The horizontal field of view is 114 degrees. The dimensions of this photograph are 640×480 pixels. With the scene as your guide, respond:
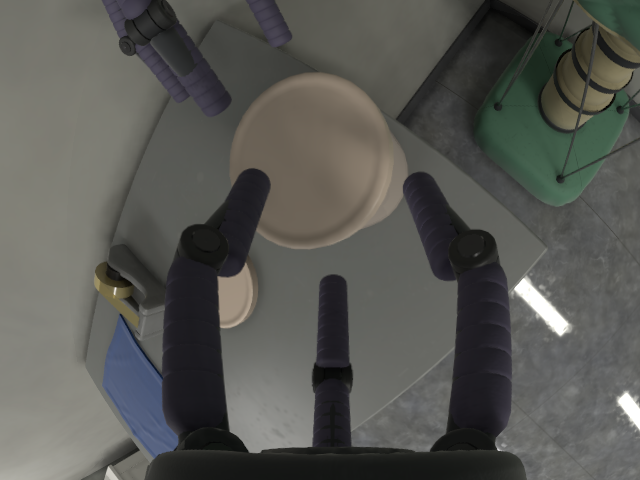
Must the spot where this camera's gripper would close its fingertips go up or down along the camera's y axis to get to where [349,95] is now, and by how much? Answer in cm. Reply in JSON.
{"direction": "up", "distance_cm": 8.0}

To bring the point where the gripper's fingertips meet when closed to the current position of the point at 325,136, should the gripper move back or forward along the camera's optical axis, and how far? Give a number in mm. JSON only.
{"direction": "forward", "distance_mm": 48}

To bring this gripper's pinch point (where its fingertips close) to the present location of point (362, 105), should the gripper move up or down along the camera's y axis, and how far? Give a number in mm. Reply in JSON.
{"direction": "up", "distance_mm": 72}

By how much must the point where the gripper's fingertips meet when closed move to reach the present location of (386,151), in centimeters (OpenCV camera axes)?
(2.9, -4.5, 3.3)

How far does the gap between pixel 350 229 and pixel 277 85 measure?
0.102 meters

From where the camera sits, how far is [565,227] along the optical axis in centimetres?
93.1

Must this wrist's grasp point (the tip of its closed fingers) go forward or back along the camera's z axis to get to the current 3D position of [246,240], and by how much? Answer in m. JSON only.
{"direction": "back", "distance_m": 0.036}

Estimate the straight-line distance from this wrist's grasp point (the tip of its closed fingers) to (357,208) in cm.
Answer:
4.9

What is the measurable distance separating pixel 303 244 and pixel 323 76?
0.331 ft

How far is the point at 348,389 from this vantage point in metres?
0.121

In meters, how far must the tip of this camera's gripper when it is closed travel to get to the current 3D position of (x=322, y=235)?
0.055

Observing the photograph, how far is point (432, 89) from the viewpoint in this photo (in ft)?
3.585

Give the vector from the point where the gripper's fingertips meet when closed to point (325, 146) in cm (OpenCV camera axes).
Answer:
(-0.3, -5.1, 4.8)

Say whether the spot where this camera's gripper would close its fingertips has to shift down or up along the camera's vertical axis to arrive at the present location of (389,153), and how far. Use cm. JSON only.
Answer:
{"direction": "up", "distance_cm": 4.4}

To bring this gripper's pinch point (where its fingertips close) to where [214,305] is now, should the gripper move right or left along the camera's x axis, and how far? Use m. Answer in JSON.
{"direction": "left", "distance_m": 0.031}

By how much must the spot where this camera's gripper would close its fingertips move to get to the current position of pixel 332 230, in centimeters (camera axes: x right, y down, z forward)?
(0.1, -0.4, 5.1)

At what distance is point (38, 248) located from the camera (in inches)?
13.95

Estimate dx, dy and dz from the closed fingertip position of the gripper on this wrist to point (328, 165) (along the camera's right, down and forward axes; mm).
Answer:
(-2, -40, 49)

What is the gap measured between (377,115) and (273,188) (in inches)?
3.01

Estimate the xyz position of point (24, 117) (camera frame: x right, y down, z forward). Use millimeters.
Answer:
(-330, -137, 234)
